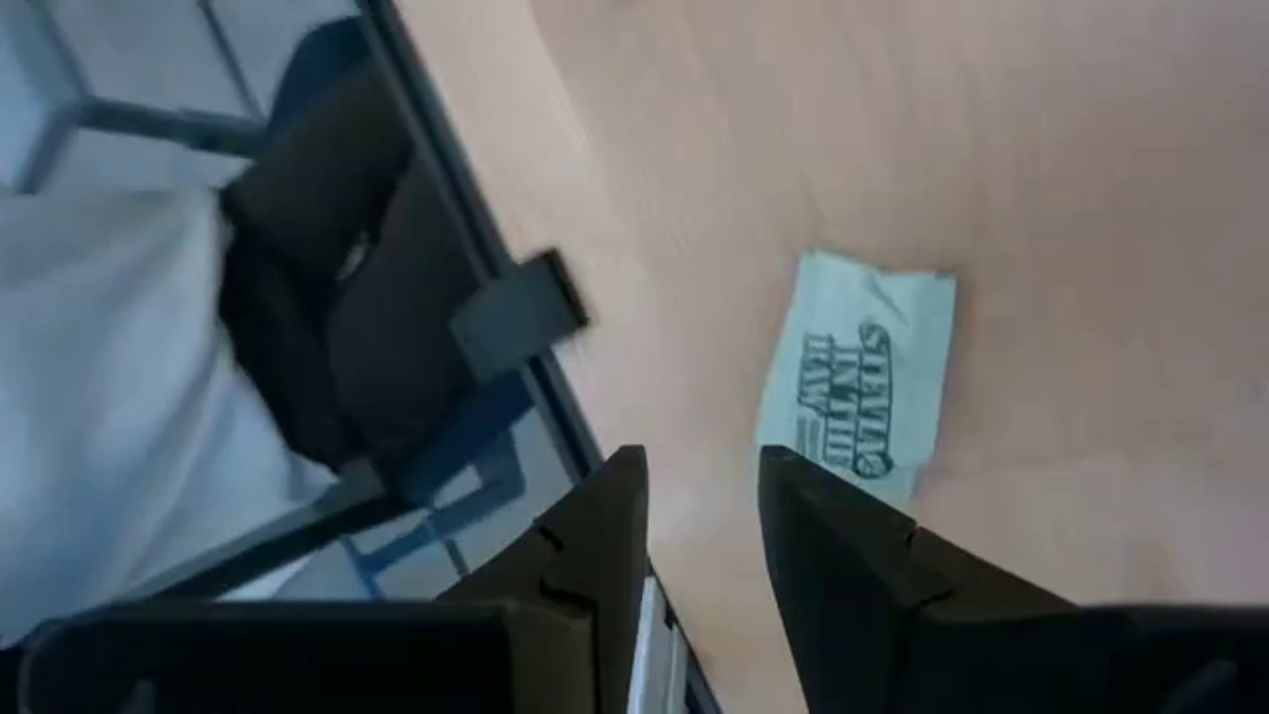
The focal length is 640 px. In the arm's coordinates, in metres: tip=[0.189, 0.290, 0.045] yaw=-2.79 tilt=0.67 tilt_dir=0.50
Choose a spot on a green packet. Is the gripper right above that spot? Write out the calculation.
Green packet: at (853, 395)
Where the gripper would land: (814, 374)
Gap right in the image ≈ 0.009 m
Gap up in the image ≈ -0.002 m
Image right, in the arm's axes = (cos(yaw), sin(yaw)) = (cos(-2.79), sin(-2.79)) = (-0.939, -0.344)
Image up, in the arm's axes = (-sin(yaw), cos(yaw)) = (0.344, -0.939)
Move = gap right * image right + gap up * image up = 0.009 * (-0.939, -0.344) + (-0.002) * (0.344, -0.939) = (-0.009, -0.001) m
Target = tip + move = (0.189, 0.290) + (-0.009, -0.001) = (0.180, 0.289) m
Length of the move = sqrt((-0.009)^2 + (-0.001)^2) = 0.009 m
Lined up (within 0.02 m)? 0.009 < 0.02, so yes
